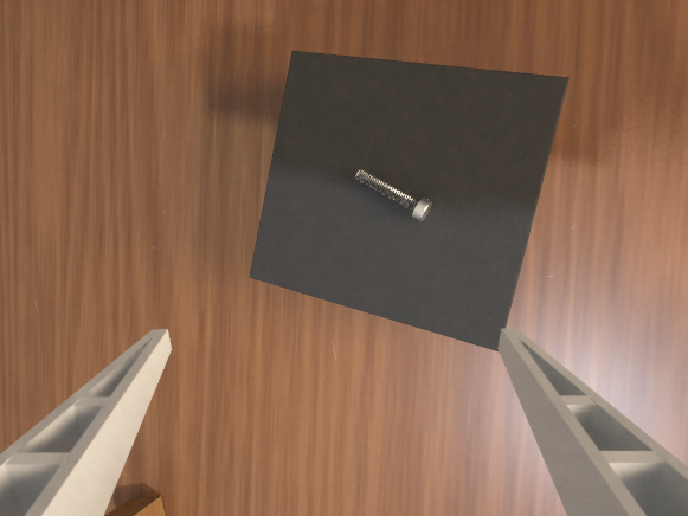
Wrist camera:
the depth at the box at (x=420, y=153)?
Answer:
19.7 centimeters
What's the distance between the bolt at (x=397, y=195) and the spot at pixel (x=175, y=347)?
Answer:
19.2 centimeters
I'm checking: the bolt at (x=397, y=195) further than 10 centimeters from the camera? (Y/N)
Answer:
Y
Work out how far the spot at pixel (x=195, y=33) is from the camera's viewpoint.
Answer:
29.2 centimeters
Okay, the spot at pixel (x=635, y=276) versus the spot at pixel (x=398, y=488): which one's closer to the camera?
Answer:
the spot at pixel (x=635, y=276)
Does the spot at pixel (x=229, y=432) lie farther from the camera than the spot at pixel (x=629, y=103)? (Y/N)
Answer:
Y
